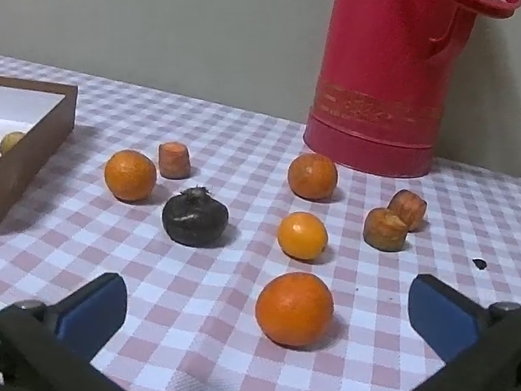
Q1. Viewed from the camera, which direction does the dark fruit at x=195, y=218 move if it trades places with the red thermos flask: right or left?
A1. Right

Q2. If the camera image were flipped horizontally, on which side of the red thermos flask would the dark fruit at x=195, y=218 appear, left or right?
A2. Right

Q3. With y measured downward from the top of the image, whose center has the lower y number, the dark fruit at x=195, y=218 or the red thermos flask?
A3. The red thermos flask

